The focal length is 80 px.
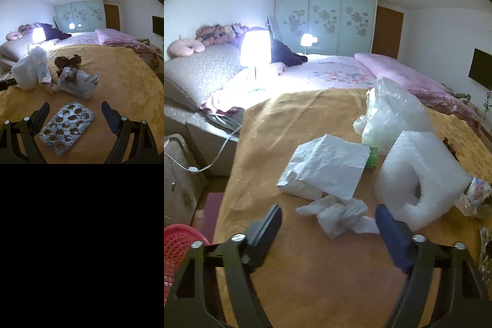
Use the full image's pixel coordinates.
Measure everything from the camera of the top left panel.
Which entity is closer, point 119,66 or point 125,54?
point 119,66

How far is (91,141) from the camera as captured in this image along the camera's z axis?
9.0 centimetres

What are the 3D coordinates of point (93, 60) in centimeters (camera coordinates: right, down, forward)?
(4.0, -7.2, 25.8)

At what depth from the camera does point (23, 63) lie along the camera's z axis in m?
0.13

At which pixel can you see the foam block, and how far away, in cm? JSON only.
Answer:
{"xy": [28, 74], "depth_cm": 14.8}

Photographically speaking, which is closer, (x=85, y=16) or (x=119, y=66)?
(x=119, y=66)

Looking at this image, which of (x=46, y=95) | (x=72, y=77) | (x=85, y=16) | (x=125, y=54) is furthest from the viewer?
(x=85, y=16)

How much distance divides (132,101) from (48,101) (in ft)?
0.58

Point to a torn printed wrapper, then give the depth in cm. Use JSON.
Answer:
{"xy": [76, 83], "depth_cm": 13.4}

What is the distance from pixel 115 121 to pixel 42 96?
0.15 meters

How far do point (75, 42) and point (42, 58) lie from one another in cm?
99.4

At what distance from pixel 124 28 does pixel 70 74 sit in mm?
4179

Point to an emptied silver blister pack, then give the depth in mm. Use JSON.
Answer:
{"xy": [67, 127], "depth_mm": 108}

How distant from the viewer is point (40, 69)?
7.36 inches

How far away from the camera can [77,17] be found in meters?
2.62

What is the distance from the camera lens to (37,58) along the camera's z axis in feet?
0.63

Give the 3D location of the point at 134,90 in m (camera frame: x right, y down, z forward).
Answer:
(0.124, 0.020, 0.153)

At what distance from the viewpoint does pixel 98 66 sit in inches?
9.09

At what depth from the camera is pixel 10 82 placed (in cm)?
13.5

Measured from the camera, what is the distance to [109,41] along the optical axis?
0.67 metres
